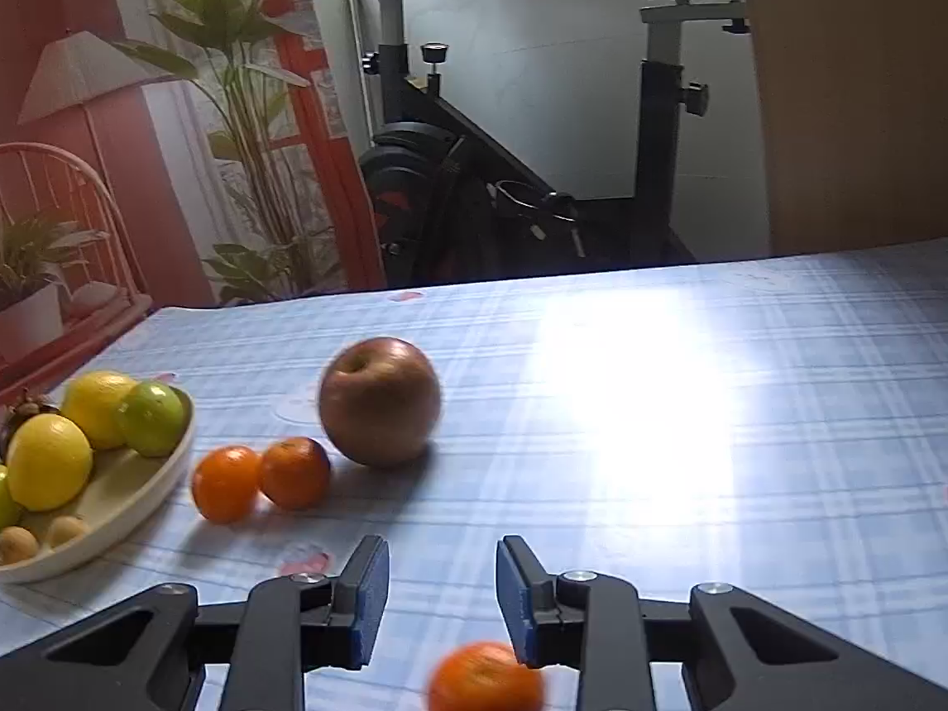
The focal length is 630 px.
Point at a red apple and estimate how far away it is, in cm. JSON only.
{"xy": [378, 391], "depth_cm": 29.2}
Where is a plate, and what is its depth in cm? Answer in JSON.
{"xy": [120, 473], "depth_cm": 37.0}
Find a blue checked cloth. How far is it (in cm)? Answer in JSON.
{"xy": [810, 431], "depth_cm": 26.1}
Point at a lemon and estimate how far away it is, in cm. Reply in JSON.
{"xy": [47, 450], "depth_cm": 32.7}
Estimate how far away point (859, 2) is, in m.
0.356
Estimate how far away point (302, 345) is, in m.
0.491
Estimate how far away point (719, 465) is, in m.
0.261
